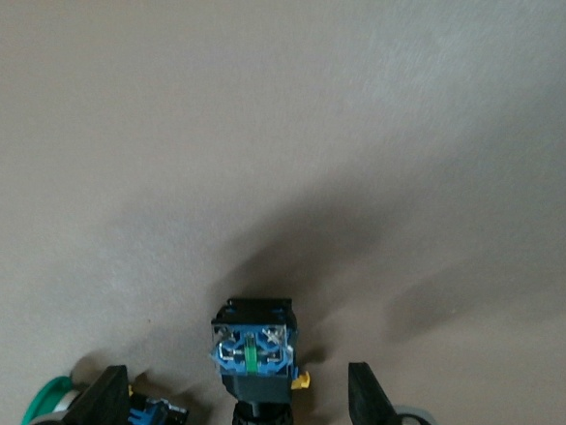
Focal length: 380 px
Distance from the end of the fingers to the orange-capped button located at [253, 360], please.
roughly 10 mm
